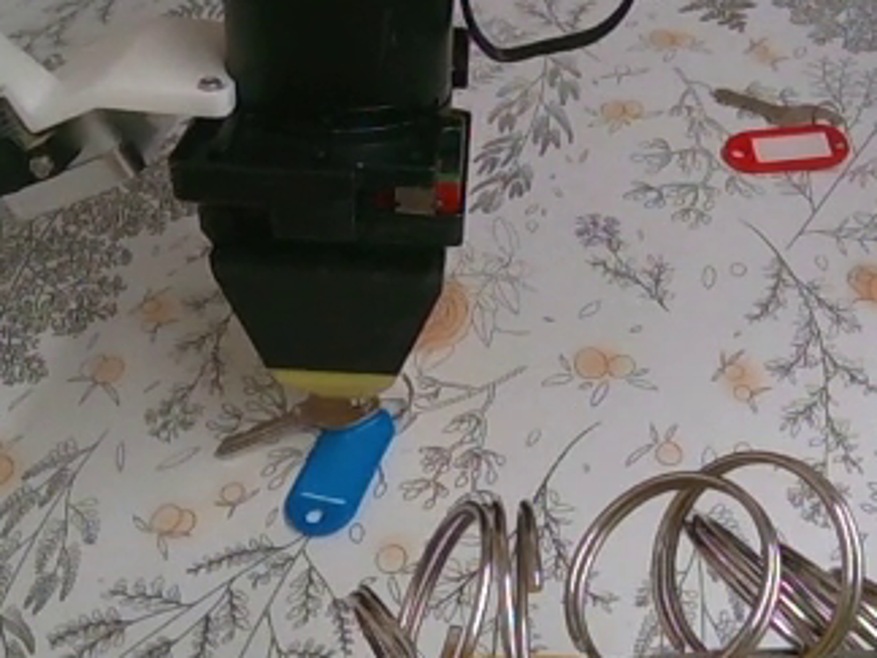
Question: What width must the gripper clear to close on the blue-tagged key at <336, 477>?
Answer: 0.021 metres.

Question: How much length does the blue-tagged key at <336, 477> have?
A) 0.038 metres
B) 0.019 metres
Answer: A)

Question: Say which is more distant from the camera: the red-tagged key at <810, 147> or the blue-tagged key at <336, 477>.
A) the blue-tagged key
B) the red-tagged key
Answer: B)

